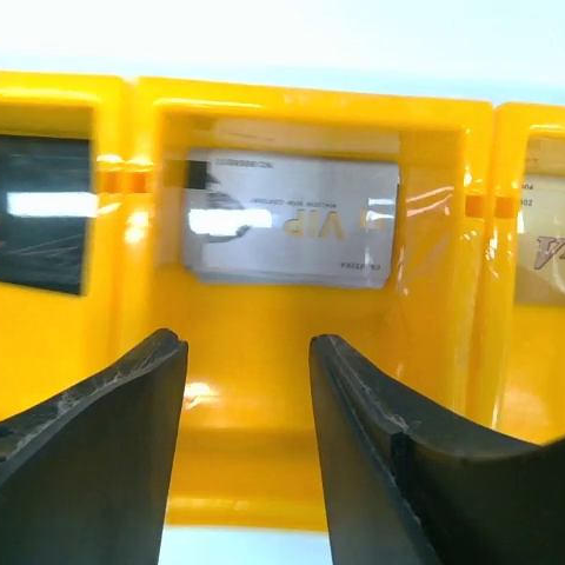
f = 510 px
Prompt: does the gripper need to shift right to line up with the silvery grey credit card @ [288, 218]
Write 1 for yes and 0 for no.
Response: 1

Prompt: How far must you still advance to be level with the silvery grey credit card @ [288, 218]?
Response: 8.8cm.

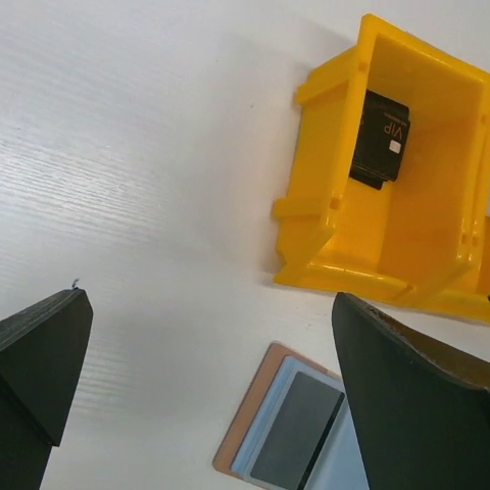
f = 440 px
Prompt: does the gripper need to shift right to line up with the dark rectangle @ [302, 418]
Write 1 for yes and 0 for no.
Response: 1

Prompt: How far must you still advance to be level with the dark rectangle @ [302, 418]?
Response: 3.5cm.

